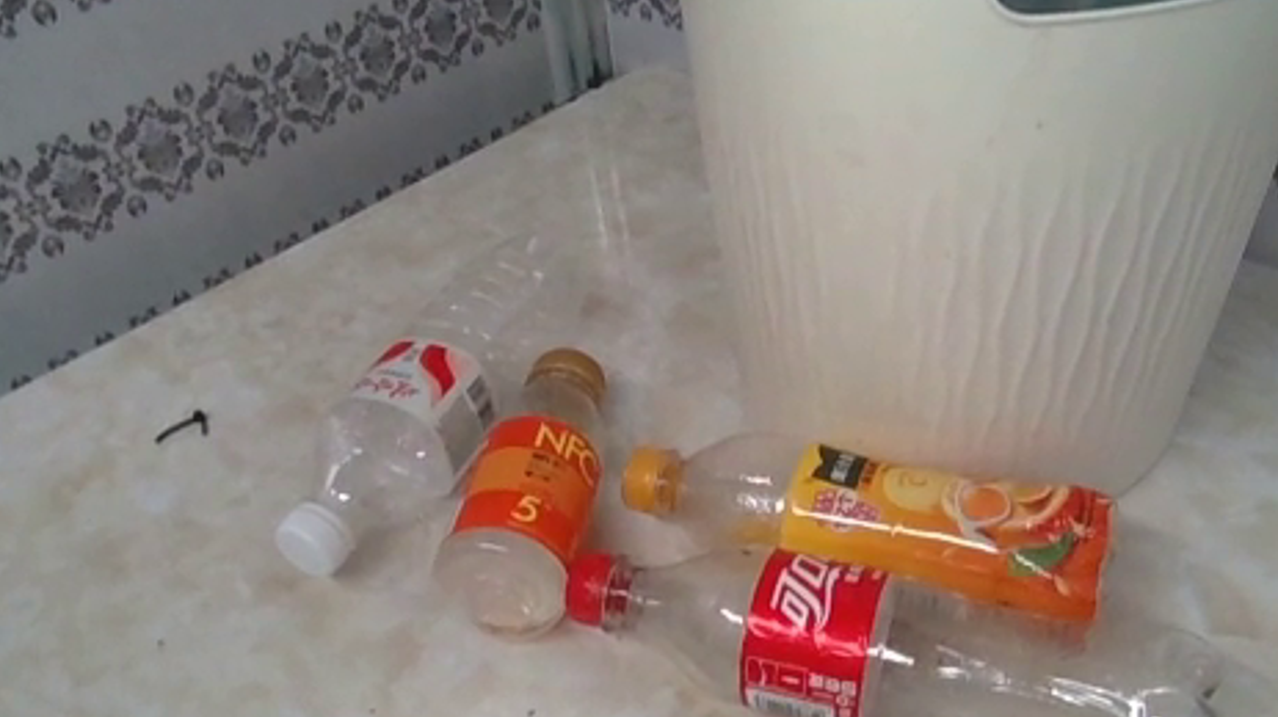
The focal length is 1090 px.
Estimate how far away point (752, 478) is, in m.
0.459
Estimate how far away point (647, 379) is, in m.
0.601
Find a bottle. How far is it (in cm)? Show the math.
Position in the image: (1006, 544)
Edges: (624, 477), (1103, 559)
Apparent span = sqrt((1103 - 624)^2 + (559 - 477)^2) = 486 px
Physical span: about 19.9 cm
Distance from the camera = focal length * physical span / apparent span = 1090 * 19.9 / 486 = 44.6 cm
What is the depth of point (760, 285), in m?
0.455
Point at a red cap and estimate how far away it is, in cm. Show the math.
Position in the image: (589, 574)
Edges: (577, 622), (601, 551)
Apparent span = sqrt((601 - 577)^2 + (622 - 551)^2) = 75 px
Physical span: about 3.0 cm
Distance from the camera = focal length * physical span / apparent span = 1090 * 3.0 / 75 = 43.6 cm
